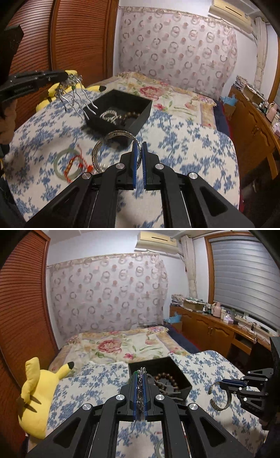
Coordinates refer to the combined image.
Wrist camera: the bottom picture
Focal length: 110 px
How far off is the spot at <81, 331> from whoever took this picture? That's 1.865 m.
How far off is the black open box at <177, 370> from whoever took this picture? That's 0.277 m.
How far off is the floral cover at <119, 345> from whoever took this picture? That's 1.085 m.
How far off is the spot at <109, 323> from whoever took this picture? That's 1.976 m.
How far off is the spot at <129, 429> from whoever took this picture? That's 0.182 m.
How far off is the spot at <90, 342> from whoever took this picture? That's 1.136 m.
